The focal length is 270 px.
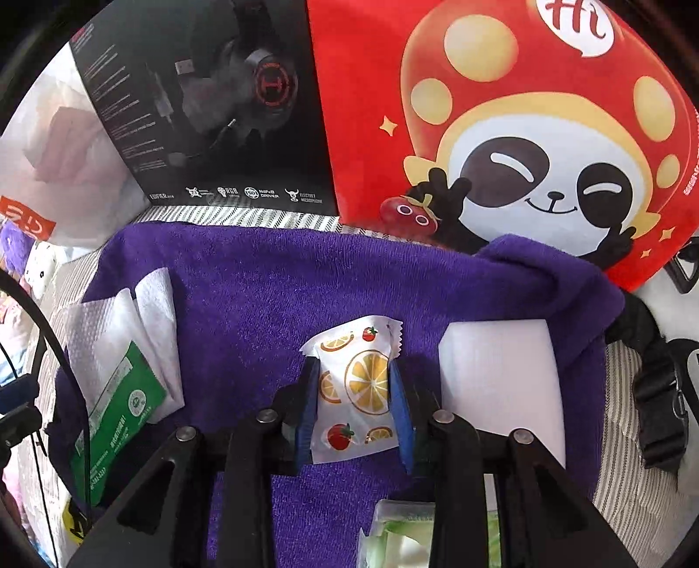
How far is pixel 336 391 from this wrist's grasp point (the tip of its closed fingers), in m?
0.016

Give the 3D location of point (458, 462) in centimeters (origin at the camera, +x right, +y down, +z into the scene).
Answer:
(2.6, 4.3, 5.6)

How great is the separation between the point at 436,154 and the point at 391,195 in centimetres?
3.5

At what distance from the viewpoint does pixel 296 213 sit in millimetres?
183

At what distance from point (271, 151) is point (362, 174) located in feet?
0.195

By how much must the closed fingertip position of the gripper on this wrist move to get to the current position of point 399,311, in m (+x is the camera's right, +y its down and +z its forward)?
(0.021, -0.029, 0.004)

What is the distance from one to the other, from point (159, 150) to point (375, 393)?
22.6cm

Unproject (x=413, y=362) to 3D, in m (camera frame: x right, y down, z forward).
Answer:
(0.029, 0.032, 0.126)

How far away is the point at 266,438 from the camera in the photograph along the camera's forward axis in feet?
0.225

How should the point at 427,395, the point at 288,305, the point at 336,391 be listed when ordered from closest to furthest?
1. the point at 427,395
2. the point at 336,391
3. the point at 288,305

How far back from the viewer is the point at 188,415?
11.8 cm

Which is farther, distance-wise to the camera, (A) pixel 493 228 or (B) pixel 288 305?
(B) pixel 288 305

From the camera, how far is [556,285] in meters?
0.100

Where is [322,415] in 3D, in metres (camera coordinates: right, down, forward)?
(-0.015, 0.054, 0.113)

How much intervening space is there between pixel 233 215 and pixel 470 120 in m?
0.177

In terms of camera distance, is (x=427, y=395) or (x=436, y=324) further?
(x=436, y=324)

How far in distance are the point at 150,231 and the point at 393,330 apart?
0.568ft

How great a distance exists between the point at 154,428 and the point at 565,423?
0.735ft

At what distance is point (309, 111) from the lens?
0.109 m

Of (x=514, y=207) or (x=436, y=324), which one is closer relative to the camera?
(x=514, y=207)

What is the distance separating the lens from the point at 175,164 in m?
0.156

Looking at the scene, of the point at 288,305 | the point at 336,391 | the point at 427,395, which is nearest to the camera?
the point at 427,395

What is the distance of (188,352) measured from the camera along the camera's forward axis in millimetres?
135

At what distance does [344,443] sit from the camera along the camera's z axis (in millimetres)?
108

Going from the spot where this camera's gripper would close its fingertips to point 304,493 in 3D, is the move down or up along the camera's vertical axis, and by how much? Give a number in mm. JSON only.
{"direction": "down", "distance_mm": 56}

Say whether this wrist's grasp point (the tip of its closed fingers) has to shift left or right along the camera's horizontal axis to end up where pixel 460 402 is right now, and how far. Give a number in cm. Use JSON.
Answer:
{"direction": "right", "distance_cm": 3.8}

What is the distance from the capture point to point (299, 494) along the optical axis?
0.100 meters
